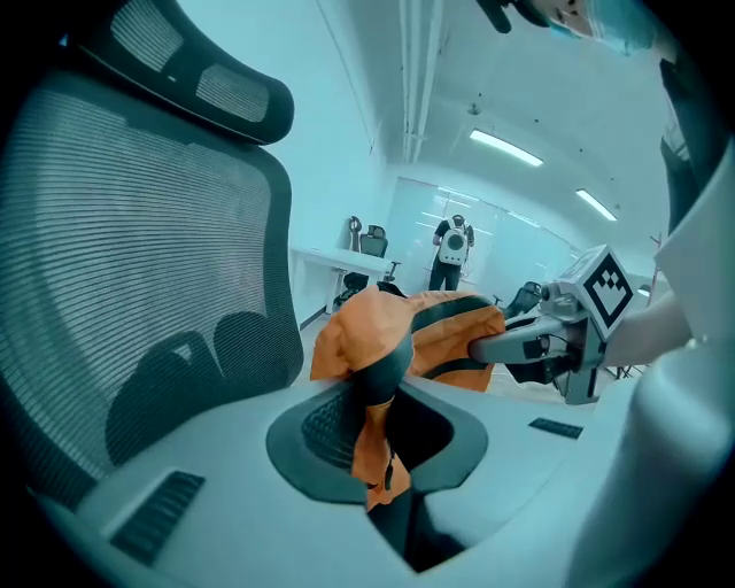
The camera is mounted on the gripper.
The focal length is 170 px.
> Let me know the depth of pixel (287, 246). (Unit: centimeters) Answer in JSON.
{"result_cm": 35.4}
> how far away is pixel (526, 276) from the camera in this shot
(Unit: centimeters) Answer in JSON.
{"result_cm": 330.3}
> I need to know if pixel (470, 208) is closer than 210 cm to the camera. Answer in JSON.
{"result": false}
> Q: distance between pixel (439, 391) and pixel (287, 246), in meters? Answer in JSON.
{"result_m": 0.382}
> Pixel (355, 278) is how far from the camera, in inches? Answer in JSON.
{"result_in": 90.7}
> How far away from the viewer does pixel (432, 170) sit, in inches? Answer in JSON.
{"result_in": 123.5}
